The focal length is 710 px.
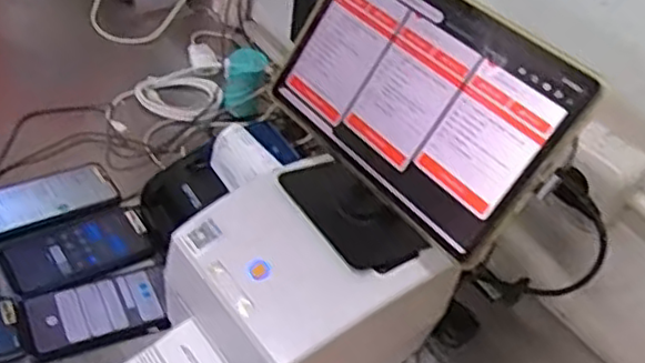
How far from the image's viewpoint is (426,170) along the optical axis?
1.913ft

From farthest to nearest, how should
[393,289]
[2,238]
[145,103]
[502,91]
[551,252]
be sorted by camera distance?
[145,103] → [551,252] → [2,238] → [393,289] → [502,91]

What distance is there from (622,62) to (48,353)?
0.61 m

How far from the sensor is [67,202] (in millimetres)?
796

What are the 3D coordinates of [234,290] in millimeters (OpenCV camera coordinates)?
(-75, 92, 601)

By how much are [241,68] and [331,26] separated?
330 mm

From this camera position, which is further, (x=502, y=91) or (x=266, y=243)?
(x=266, y=243)

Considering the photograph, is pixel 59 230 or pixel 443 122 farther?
pixel 59 230

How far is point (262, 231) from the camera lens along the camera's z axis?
24.95 inches

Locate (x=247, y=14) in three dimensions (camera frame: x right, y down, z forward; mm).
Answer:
(-126, -277, 1168)

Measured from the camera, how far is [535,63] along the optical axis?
53.3cm

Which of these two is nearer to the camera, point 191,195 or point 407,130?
point 407,130

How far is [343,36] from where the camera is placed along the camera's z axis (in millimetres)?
636

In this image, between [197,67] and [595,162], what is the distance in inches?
22.91

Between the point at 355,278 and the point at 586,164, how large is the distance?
24.8 centimetres

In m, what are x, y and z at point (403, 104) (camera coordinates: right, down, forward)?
(0.066, -0.063, 0.597)

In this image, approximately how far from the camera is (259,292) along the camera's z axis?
0.60 m

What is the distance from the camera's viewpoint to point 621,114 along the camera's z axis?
71.8cm

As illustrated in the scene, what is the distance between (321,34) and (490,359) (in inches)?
19.13

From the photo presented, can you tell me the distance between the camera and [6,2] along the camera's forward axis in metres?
1.15

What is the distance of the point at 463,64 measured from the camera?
0.57 metres

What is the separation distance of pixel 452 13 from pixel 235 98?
454 millimetres

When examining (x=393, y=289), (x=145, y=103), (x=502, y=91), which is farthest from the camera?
(x=145, y=103)
